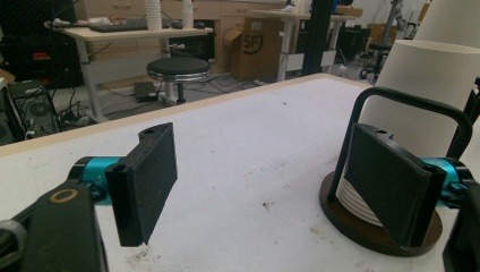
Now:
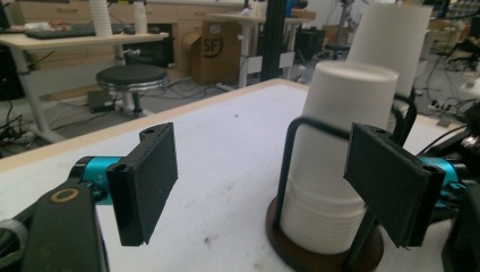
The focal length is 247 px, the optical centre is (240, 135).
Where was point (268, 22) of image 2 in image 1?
[313, 17]
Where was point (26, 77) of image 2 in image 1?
[86, 67]
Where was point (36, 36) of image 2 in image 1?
[98, 29]
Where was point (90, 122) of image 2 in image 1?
[135, 111]
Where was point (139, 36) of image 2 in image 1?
[186, 31]
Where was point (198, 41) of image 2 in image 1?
[239, 37]
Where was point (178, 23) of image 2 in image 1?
[220, 19]
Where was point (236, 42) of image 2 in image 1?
[276, 39]
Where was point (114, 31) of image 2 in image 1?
[164, 25]
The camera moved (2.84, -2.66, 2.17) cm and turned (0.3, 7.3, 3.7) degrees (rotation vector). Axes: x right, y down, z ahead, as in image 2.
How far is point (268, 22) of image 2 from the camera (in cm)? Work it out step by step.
Same point in image 1: (313, 17)
Lens distortion: small
With the camera's turn undone = (313, 17) rotated by (-0.3, -7.3, -3.7) degrees = (272, 18)
Disparity in x = 272 − 268 = 4 px, too small to triangulate
Estimated depth ≈ 136.2 cm
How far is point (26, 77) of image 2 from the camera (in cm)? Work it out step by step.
Same point in image 1: (86, 67)
Lens distortion: small
With the camera's turn undone = (86, 67) rotated by (-0.3, -7.3, -3.7) degrees = (34, 74)
Disparity in x = 34 − 26 = 8 px, too small to triangulate
Estimated depth ≈ 134.6 cm
